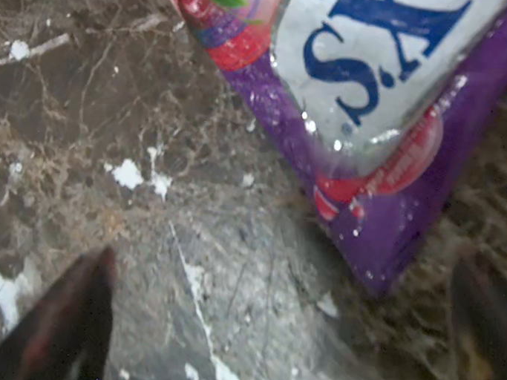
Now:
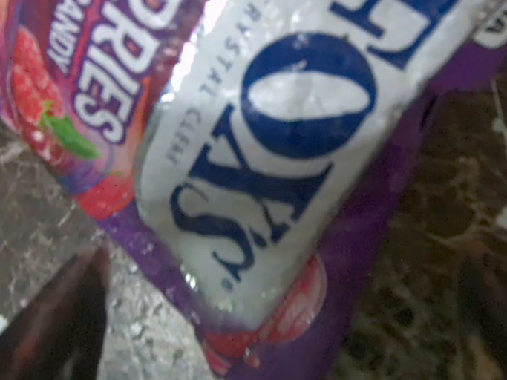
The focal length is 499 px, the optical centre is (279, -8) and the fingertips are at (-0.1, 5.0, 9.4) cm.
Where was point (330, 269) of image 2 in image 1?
[447, 121]
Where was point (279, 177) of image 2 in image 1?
[419, 9]
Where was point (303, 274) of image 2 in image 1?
[420, 124]
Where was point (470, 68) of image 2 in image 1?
out of view
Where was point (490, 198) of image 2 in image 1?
out of view
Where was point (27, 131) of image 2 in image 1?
out of view
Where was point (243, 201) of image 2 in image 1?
[378, 38]
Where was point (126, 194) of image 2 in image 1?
[260, 45]
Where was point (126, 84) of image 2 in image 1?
out of view
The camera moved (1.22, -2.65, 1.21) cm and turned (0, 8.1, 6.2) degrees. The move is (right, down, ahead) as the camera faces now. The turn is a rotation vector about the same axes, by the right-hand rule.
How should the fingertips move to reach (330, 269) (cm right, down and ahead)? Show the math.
Same point in image 1: (447, 121)
Lens distortion: small
Corrected for the turn = (447, 121) rotated by (0, -8.1, -6.2) degrees = (384, 102)
Parallax in y = 102 - 269 = -167 px
Pixels from centre = 102 - (-8) = 110 px
Depth = (focal length × move down - pixels from centre × move ahead) / parallax = (499 × (-2.65) - 110 × 1.21) / (-167) = (-1322.35 - 133.1) / (-167) = -1455.45 / (-167) = 8.7 cm
Right of the camera ≈ 0.9 cm
Down from the camera ≈ 4.5 cm
From the fingertips = (right, down, depth) - fingertips = (0.9, 4.5, 8.7) - (-0.1, 5.0, 9.4) = (1.0, -0.5, -0.7) cm
Between the fingers? yes
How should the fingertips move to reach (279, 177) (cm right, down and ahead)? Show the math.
Same point in image 1: (419, 9)
Lens distortion: small
Corrected for the turn = (419, 9) rotated by (0, -8.1, -6.2) degrees = (346, -3)
Parallax in y = -3 - 177 = -180 px
Pixels from centre = -3 - (-8) = 5 px
Depth = (focal length × move down - pixels from centre × move ahead) / parallax = (499 × (-2.65) - 5 × 1.21) / (-180) = (-1322.35 - 6.05) / (-180) = -1328.4 / (-180) = 7.4 cm
Right of the camera = (x - centre x) × depth / focal length = (279 - 279) × 7.4 / 499 = 0.0 cm
Down from the camera = (y - centre y) × depth / focal length = (177 - (-8)) × 7.4 / 499 = 2.7 cm
From the fingertips = (right, down, depth) - fingertips = (0.0, 2.7, 7.4) - (-0.1, 5.0, 9.4) = (0.1, -2.3, -2.0) cm
Between the fingers? no
